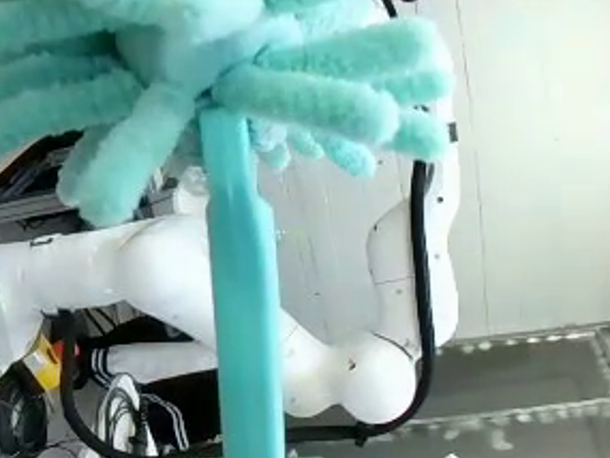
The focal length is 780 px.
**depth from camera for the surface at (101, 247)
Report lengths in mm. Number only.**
1045

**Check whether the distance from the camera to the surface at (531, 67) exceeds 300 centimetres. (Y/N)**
Y

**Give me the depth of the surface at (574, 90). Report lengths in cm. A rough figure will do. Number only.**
363

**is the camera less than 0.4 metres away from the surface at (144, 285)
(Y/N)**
N

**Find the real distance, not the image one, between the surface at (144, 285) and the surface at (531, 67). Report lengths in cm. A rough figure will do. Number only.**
307

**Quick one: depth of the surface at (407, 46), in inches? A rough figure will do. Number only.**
5

